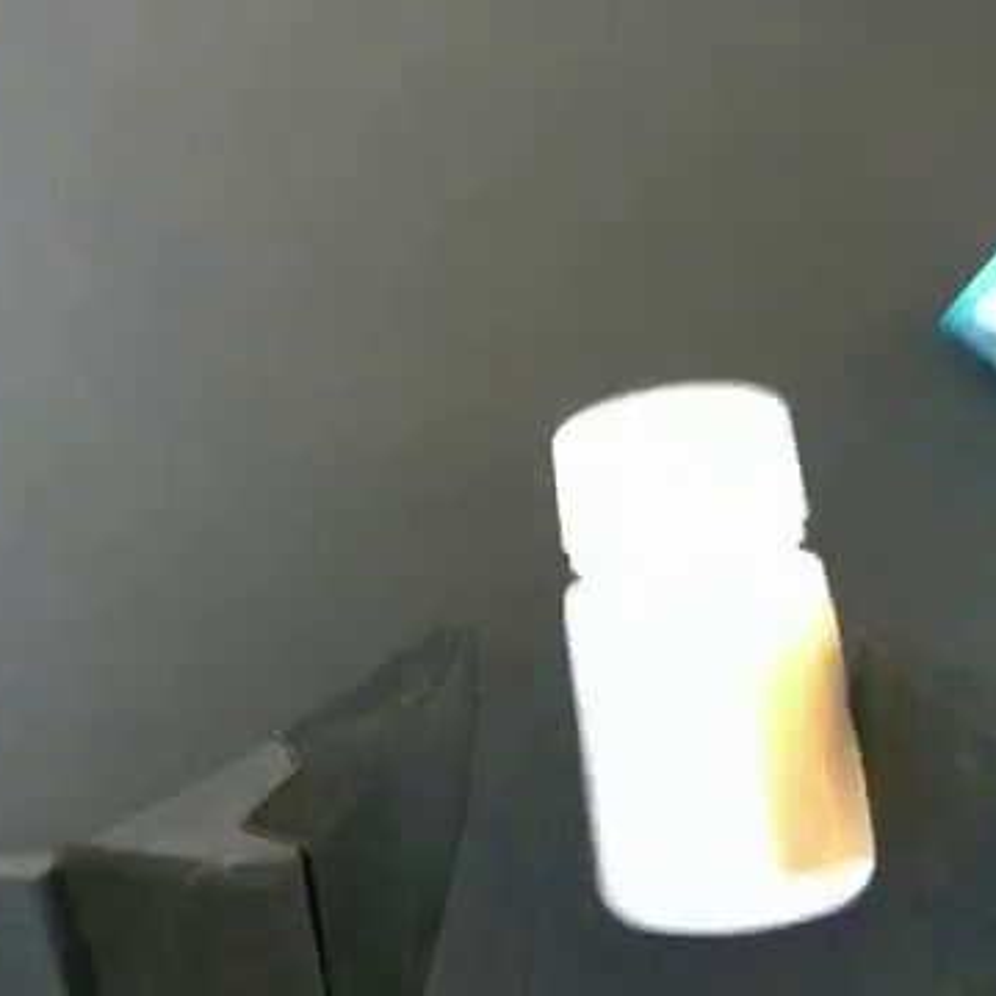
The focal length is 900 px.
Question: Which thirds line could the white cap at 679,480 reach without crossing the centre of the frame: right or left?
(a) right
(b) left
Answer: a

Question: To reach the white cap at 679,480 from the image centre, should the gripper move away from or towards the image's right edge?
(a) towards
(b) away from
Answer: a

Question: If the camera pans right, does the white bottle at 704,648 leave the frame earlier or later than whatever is at the centre right now?
(a) earlier
(b) later
Answer: b

